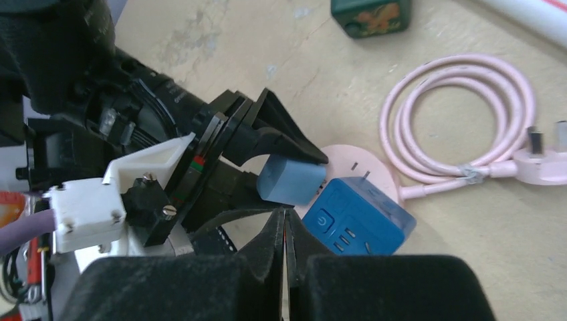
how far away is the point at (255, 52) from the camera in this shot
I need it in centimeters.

34.4cm

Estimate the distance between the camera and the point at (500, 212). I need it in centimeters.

21.8cm

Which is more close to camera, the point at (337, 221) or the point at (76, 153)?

the point at (337, 221)

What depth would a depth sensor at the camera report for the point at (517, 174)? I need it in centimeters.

21.2cm

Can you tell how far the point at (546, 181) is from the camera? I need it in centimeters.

20.0cm

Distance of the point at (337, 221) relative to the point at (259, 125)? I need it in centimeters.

8.1cm

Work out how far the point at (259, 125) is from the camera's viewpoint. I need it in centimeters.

18.5cm

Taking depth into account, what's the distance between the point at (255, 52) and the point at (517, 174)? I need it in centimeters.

28.3cm

